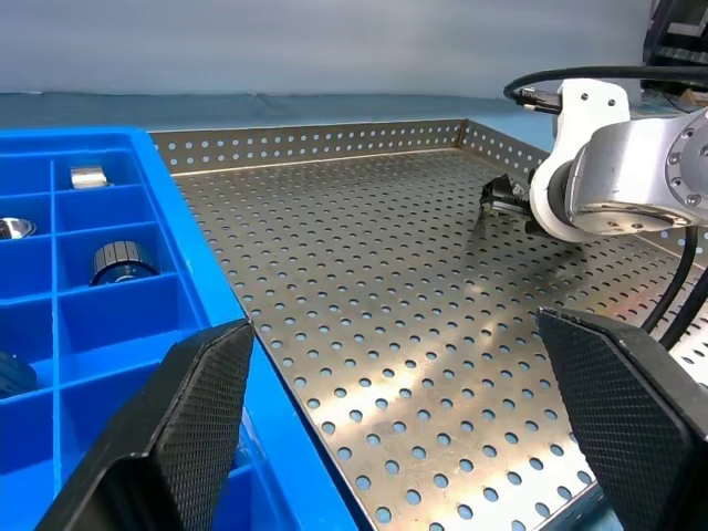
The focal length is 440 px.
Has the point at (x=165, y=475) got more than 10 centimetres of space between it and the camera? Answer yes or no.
no
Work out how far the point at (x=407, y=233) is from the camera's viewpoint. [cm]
Its depth is about 40.1 centimetres.
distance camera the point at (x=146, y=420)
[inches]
The camera is 2.5 inches from the point at (x=146, y=420).
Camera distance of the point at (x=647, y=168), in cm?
It's 23.9 centimetres away.
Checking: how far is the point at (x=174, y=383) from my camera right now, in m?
It's roughly 0.071 metres from the lens.
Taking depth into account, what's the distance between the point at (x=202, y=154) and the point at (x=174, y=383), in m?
approx 0.432 metres
